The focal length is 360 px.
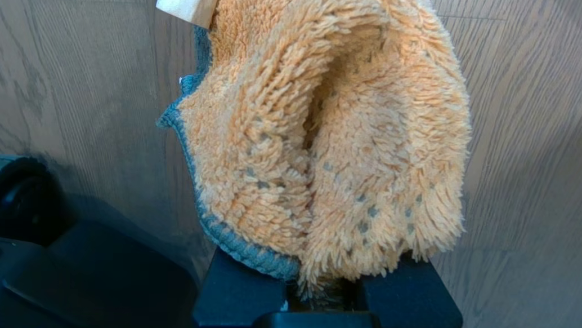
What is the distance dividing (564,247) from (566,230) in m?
0.030

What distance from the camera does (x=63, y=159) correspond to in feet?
1.513

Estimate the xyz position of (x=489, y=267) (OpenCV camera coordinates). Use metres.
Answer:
(0.292, 0.152, 0.550)

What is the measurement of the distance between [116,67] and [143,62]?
32mm

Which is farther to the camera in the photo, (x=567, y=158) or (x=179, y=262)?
(x=179, y=262)

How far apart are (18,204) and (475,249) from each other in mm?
602

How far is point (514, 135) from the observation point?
451 millimetres

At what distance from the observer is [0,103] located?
1.383 feet

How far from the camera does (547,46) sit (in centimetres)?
39.9

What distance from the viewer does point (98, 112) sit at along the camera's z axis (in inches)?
16.90

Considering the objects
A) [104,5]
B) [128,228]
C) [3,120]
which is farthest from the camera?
[128,228]

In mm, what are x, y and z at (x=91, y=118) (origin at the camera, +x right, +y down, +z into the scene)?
(-247, -56, 432)

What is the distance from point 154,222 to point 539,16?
20.99 inches

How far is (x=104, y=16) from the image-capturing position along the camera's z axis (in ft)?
1.227

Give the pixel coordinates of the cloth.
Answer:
[331,115]

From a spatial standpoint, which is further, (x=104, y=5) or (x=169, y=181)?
(x=169, y=181)

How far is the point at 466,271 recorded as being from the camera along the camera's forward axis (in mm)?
555

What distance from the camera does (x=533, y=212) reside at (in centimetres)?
50.2
